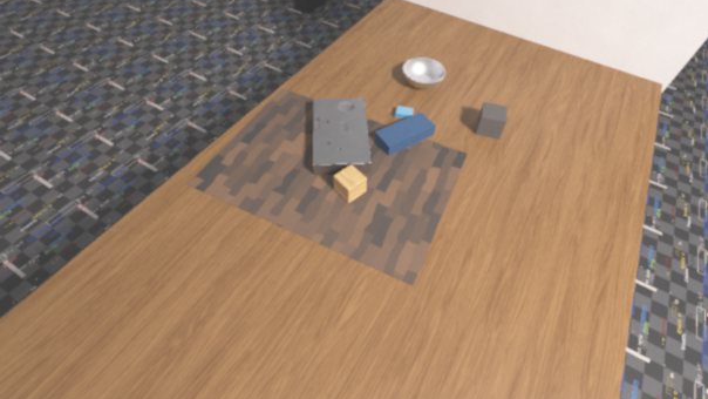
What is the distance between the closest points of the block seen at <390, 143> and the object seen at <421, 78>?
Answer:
3.1 in
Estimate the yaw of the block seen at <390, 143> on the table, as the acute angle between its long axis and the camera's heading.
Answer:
58 deg
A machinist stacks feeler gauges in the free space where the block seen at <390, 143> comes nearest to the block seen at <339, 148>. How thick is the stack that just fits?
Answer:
0.6 in
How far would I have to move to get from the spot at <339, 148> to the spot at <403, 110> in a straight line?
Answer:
6.6 in
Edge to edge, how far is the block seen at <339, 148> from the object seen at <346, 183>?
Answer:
0.4 in
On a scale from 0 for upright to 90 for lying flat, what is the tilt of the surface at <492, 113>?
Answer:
88 deg
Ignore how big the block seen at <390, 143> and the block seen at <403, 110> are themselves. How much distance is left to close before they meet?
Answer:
0.4 in
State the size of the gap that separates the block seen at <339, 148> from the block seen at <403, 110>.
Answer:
2.4 in
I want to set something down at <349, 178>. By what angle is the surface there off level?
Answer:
1 deg
